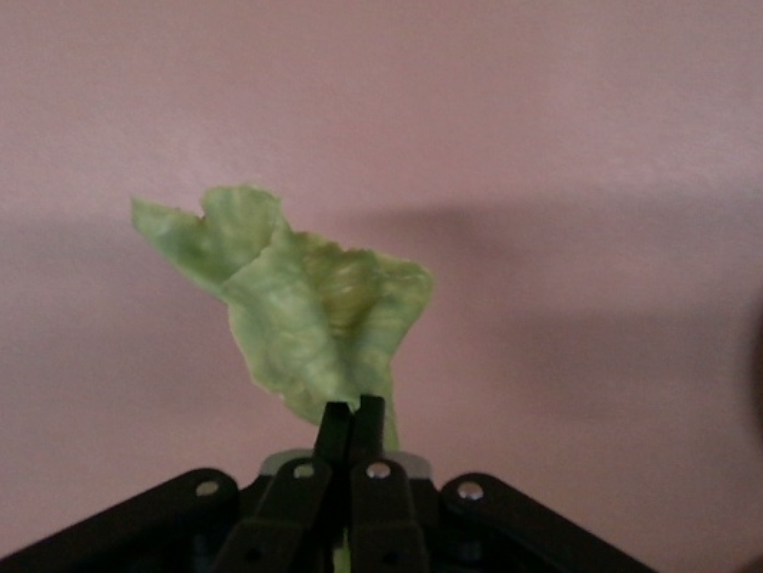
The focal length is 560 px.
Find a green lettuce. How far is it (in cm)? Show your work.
Pixel: (322, 314)
Edge pixels: (143, 236), (391, 357)
Span in the image = sqrt((391 - 143)^2 + (357 - 236)^2) = 276 px
True span: about 7.8 cm
Distance from the camera = focal length * true span / span in the image = 560 * 7.8 / 276 = 15.8 cm
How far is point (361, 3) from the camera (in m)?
0.312
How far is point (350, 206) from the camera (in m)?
0.320
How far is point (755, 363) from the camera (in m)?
0.315
